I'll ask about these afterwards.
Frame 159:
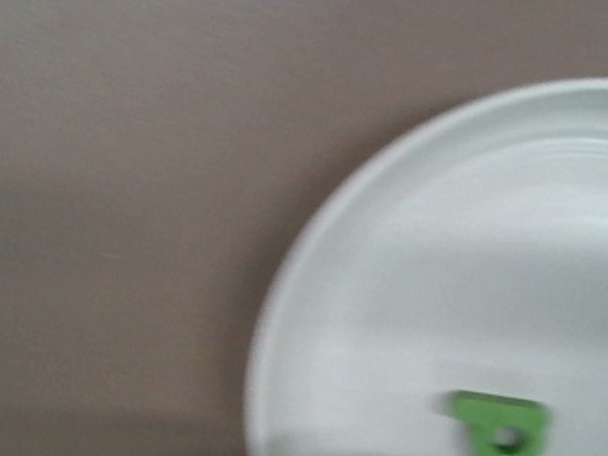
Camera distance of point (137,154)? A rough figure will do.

22 centimetres.

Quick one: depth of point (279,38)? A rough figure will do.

21 centimetres.

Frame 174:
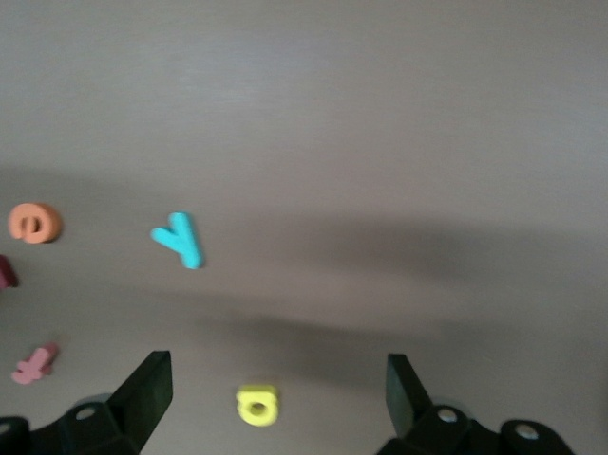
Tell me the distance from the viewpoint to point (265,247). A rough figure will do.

23 centimetres.

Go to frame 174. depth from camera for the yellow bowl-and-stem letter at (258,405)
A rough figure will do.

24 centimetres.

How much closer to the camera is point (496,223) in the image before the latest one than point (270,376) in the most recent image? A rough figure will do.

3 centimetres.

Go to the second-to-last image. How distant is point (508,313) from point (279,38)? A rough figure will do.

11 centimetres.

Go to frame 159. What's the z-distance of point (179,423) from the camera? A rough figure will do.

23 centimetres.

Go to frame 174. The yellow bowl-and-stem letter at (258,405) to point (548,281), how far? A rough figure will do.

20 centimetres.

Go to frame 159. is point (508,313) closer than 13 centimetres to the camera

No.

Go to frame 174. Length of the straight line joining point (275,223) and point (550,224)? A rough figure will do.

16 centimetres.

